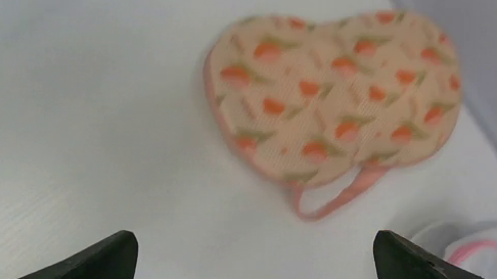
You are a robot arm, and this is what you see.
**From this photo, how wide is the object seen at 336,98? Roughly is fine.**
roughly 198mm

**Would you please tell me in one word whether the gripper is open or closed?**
Open

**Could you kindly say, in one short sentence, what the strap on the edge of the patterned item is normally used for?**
It is normally used for hanging the item up or holding it.

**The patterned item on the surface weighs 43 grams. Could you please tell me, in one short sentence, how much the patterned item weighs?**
The patterned item weighs 43 grams.

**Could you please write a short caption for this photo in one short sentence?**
A heart-shaped, fruit-patterned fabric item with a pink loop lies on a pale surface.

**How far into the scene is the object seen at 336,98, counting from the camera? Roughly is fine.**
Somewhere near 417mm.

